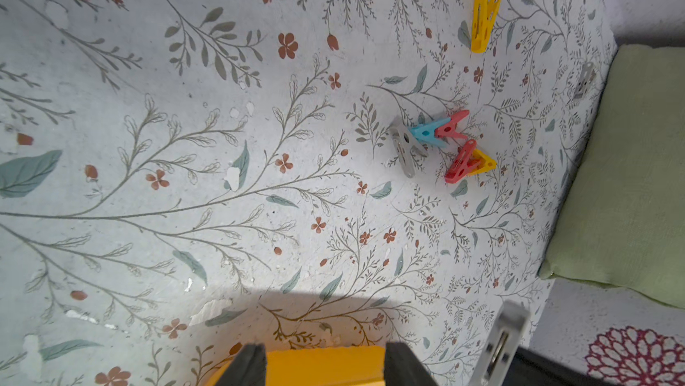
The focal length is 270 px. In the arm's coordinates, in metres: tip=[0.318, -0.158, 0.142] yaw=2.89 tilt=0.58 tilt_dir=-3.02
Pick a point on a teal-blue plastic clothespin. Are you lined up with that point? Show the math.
Teal-blue plastic clothespin: at (423, 132)
Going straight down, the gripper lands at: (237, 229)
Error right in the image ~ 0.187 m
Error up in the image ~ 0.063 m
Image right, in the arm's axes = (cos(yaw), sin(yaw)) = (cos(2.89), sin(2.89)) = (-0.969, 0.249)
Image up, in the arm's axes = (-sin(yaw), cos(yaw)) = (-0.249, -0.969)
Move = error right * image right + error up * image up = 0.187 * (-0.969, 0.249) + 0.063 * (-0.249, -0.969) = (-0.197, -0.014) m
Target = tip + move = (0.318, -0.158) + (-0.197, -0.014) = (0.121, -0.172) m
Length of the move = sqrt((-0.197)**2 + (-0.014)**2) = 0.197 m
Lined up (within 0.02 m)? 0.197 >= 0.02, so no
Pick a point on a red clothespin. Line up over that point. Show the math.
Red clothespin: at (447, 130)
Going straight down, the gripper lands at: (237, 229)
Error right in the image ~ 0.222 m
Error up in the image ~ 0.063 m
Image right, in the arm's axes = (cos(yaw), sin(yaw)) = (cos(2.89), sin(2.89)) = (-0.969, 0.249)
Image up, in the arm's axes = (-sin(yaw), cos(yaw)) = (-0.249, -0.969)
Move = error right * image right + error up * image up = 0.222 * (-0.969, 0.249) + 0.063 * (-0.249, -0.969) = (-0.231, -0.006) m
Target = tip + move = (0.318, -0.158) + (-0.231, -0.006) = (0.087, -0.164) m
Length of the move = sqrt((-0.231)**2 + (-0.006)**2) = 0.231 m
Lined up already (within 0.02 m)? 0.231 >= 0.02, so no
